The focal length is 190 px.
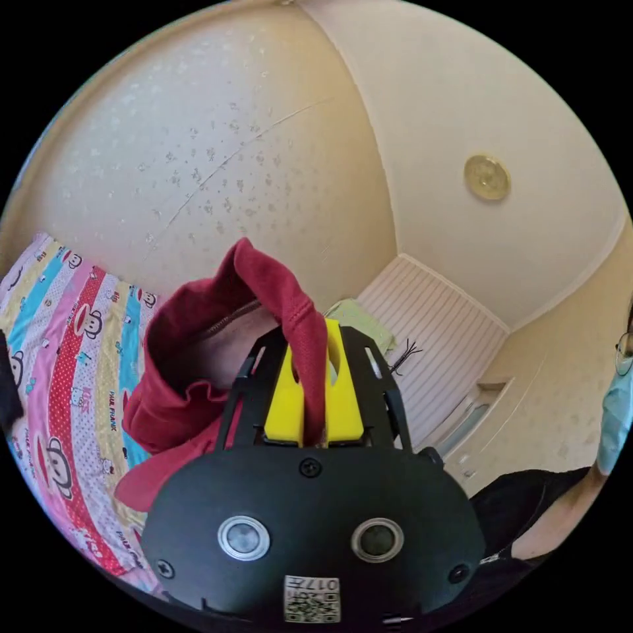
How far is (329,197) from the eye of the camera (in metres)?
1.572

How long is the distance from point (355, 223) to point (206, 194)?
5.284 feet

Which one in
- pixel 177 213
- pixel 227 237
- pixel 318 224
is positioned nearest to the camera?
pixel 177 213

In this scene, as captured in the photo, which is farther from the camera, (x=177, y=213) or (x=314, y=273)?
(x=314, y=273)

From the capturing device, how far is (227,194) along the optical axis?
40.78 inches

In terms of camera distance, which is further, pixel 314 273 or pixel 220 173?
pixel 314 273

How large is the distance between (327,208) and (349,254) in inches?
28.92

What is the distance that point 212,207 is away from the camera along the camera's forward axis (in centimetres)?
102.9

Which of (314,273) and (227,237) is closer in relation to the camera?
(227,237)

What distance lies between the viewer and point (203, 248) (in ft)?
3.838

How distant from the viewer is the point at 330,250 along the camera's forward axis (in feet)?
6.615

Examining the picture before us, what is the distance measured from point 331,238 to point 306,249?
13.39 inches

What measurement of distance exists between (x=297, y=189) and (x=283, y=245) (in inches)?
20.68

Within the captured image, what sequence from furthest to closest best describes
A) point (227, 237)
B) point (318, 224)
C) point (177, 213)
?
point (318, 224), point (227, 237), point (177, 213)

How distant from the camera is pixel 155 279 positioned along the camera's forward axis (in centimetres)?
103.1

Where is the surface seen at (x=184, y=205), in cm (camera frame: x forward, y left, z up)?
(88.8, 89.7, 78.2)

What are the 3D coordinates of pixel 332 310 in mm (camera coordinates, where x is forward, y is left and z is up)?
(2846, -205, 200)

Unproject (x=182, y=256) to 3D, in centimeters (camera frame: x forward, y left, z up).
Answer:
(109.6, 100.1, 48.7)

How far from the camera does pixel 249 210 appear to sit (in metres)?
1.223

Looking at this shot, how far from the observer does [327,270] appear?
219.4 centimetres

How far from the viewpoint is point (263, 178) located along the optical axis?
43.94 inches

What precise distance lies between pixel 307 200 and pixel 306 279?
0.871 m

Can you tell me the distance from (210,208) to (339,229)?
53.36 inches
